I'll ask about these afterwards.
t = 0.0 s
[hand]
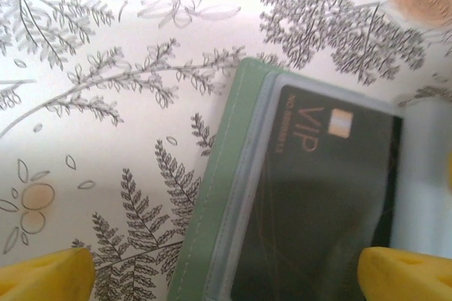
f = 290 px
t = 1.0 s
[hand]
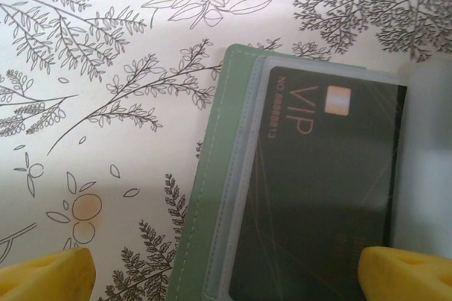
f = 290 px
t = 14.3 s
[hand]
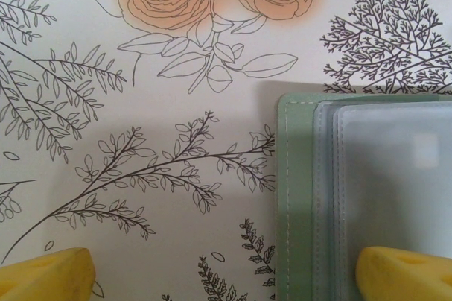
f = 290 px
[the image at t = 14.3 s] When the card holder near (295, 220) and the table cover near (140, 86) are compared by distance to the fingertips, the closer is the card holder.
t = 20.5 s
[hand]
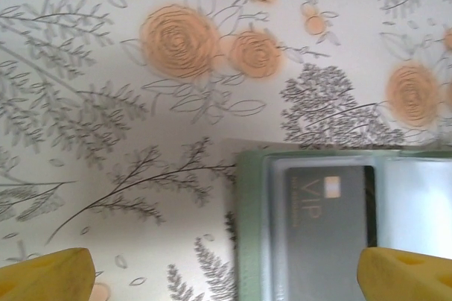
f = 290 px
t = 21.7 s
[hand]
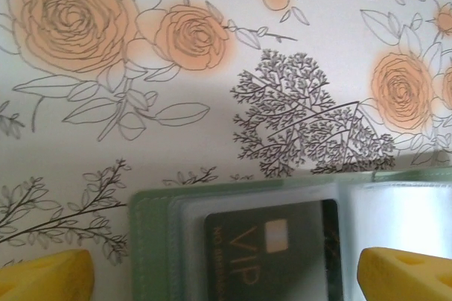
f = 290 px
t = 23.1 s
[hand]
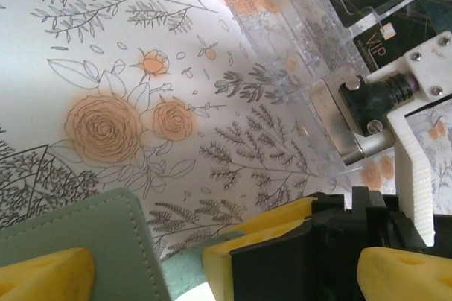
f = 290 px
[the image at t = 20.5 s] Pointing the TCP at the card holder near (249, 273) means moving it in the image down.
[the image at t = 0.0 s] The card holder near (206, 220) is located 1 inch from the end effector's fingertips.
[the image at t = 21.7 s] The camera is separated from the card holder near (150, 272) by 4 inches.
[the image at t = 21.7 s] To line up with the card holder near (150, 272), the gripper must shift left.
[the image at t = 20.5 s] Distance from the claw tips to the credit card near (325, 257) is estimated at 3 inches.
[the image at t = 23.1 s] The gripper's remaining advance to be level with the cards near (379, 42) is 8 inches.
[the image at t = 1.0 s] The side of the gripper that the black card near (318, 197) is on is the right.
